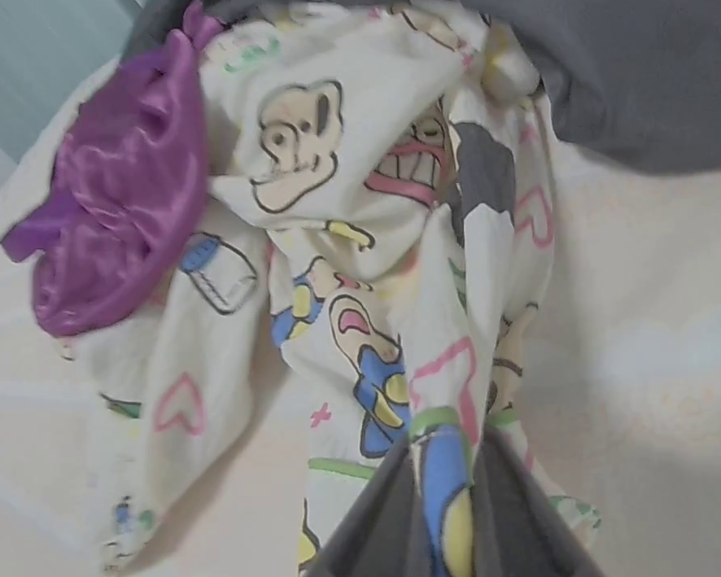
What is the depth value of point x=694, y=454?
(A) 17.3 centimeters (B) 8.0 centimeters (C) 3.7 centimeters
(B) 8.0 centimeters

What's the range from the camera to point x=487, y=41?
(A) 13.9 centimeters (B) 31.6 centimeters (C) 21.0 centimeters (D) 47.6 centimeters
(A) 13.9 centimeters

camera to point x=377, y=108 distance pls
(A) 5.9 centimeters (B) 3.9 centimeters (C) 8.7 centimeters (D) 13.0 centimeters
(D) 13.0 centimeters

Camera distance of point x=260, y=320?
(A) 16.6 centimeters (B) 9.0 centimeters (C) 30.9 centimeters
(A) 16.6 centimeters

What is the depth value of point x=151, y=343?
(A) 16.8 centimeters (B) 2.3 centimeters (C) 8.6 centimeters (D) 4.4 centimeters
(A) 16.8 centimeters

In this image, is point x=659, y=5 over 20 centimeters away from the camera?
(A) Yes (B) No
(B) No

